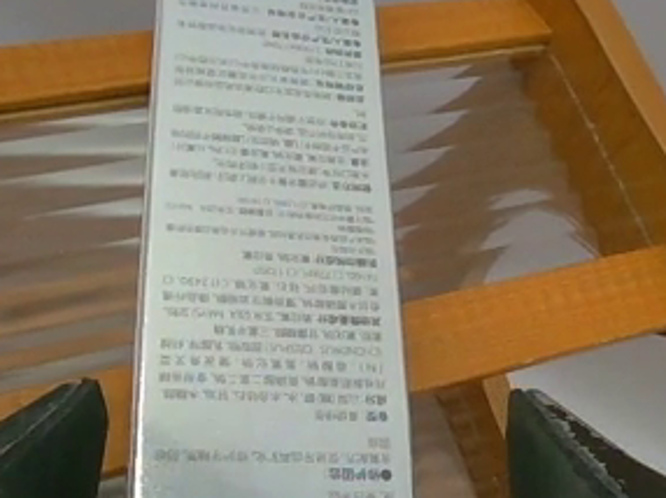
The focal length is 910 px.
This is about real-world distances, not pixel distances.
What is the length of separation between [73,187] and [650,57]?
0.224 m

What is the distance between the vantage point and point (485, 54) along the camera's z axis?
242mm

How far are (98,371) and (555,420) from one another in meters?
0.100

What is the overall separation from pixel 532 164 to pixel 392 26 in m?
0.052

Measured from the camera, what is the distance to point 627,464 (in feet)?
0.347

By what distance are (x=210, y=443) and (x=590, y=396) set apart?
0.407 meters

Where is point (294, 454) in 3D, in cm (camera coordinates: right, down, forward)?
(-0.6, 3.1, 13.6)

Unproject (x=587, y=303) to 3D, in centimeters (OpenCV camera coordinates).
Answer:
(5.8, 1.2, 20.5)

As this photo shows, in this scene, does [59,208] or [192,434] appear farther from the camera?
[59,208]

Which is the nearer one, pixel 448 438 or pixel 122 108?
pixel 122 108

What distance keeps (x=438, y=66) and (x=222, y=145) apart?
0.312 ft

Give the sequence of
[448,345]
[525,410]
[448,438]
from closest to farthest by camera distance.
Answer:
[525,410], [448,345], [448,438]

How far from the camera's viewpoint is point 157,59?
16.8cm

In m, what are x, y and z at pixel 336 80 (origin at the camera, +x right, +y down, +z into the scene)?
(0.001, -0.032, 0.171)

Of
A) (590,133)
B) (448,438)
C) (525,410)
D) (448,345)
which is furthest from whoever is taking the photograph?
(448,438)

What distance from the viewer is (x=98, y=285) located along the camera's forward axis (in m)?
0.196

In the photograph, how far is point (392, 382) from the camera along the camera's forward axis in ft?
0.474

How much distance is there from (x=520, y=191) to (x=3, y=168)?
12.7 cm

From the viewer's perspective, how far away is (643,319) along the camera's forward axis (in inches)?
8.12

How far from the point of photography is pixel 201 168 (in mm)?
157

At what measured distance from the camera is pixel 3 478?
0.348 feet

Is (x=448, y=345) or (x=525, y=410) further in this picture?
(x=448, y=345)

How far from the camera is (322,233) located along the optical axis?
0.155 meters
